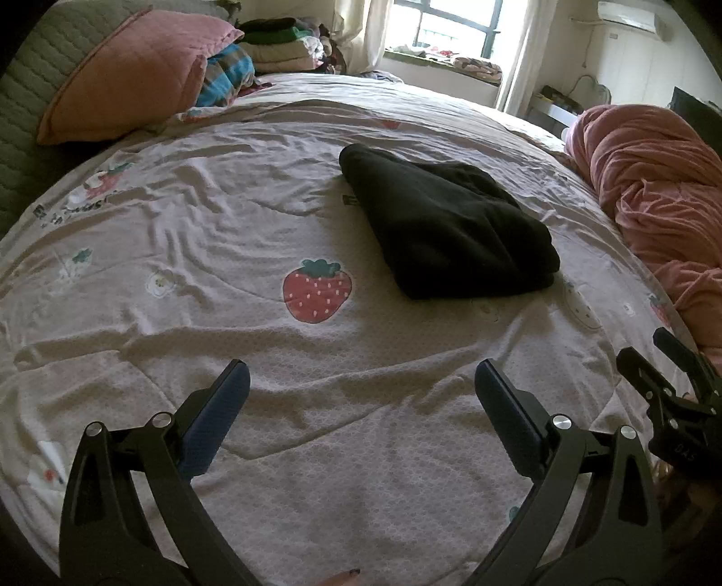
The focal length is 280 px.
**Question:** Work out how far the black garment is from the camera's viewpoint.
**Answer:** 21.5 centimetres

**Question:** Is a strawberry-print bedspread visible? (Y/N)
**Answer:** Y

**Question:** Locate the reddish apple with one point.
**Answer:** not in this picture

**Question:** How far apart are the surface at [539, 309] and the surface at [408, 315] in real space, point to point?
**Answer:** 14.7 centimetres

